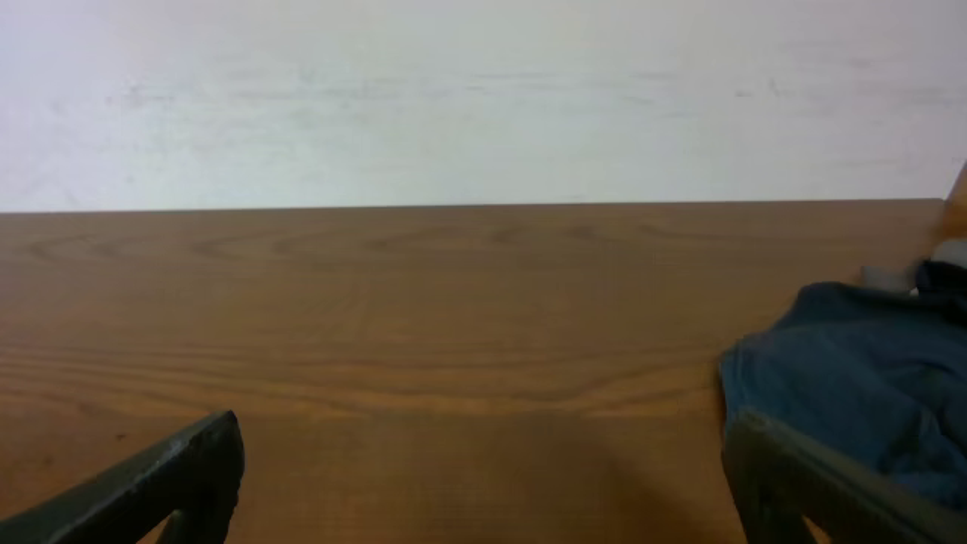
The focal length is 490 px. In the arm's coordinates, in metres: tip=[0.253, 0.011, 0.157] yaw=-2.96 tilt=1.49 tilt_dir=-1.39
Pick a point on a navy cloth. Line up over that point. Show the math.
Navy cloth: at (854, 369)
Going straight down, the gripper lands: below the picture
Offset right in the picture ~ 0.225 m
Offset up in the picture ~ 0.169 m
Picture right, in the arm's axes = (cos(yaw), sin(yaw)) = (cos(-2.96), sin(-2.96)) = (-0.984, -0.181)
Picture up, in the arm's axes = (-sin(yaw), cos(yaw)) = (0.181, -0.984)
Move = offset right * picture right + offset up * picture up = 0.225 * (-0.984, -0.181) + 0.169 * (0.181, -0.984) = (-0.191, -0.207) m
Goal = tip + move = (0.253, 0.011) + (-0.191, -0.207) = (0.062, -0.196) m
Length of the move = sqrt((-0.191)**2 + (-0.207)**2) = 0.282 m
Already lined up (within 0.02 m)? 0.282 >= 0.02, so no
